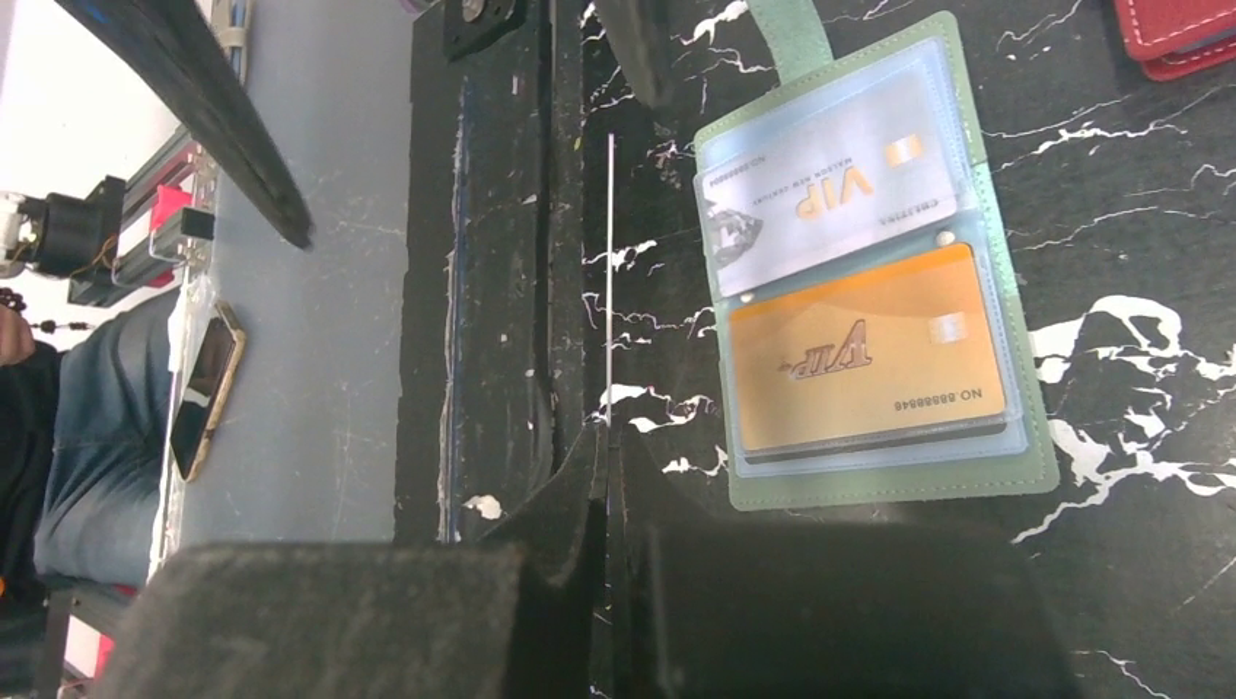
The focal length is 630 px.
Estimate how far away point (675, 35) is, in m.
0.291
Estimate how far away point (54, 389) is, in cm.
91.3
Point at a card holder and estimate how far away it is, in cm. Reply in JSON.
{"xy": [891, 472], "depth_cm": 20.0}
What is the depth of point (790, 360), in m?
0.225
